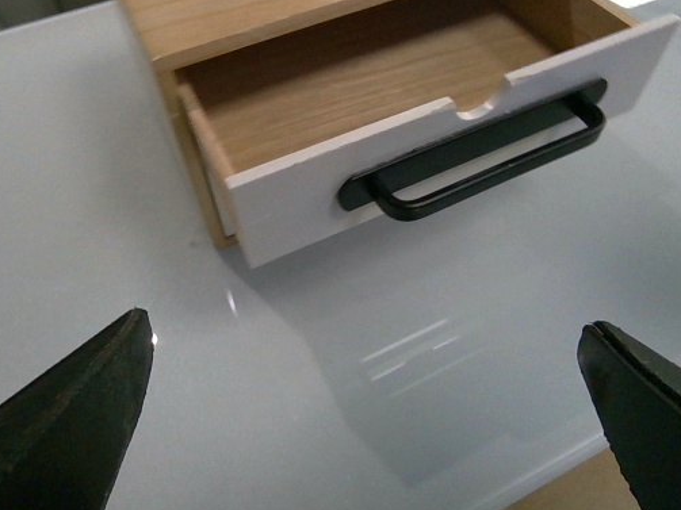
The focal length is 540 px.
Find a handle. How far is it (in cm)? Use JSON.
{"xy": [377, 184], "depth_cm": 31.5}
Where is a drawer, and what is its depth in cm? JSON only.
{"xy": [310, 107], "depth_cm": 40.2}
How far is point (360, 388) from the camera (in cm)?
41.0
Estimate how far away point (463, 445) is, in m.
0.382
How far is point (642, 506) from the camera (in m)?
0.086
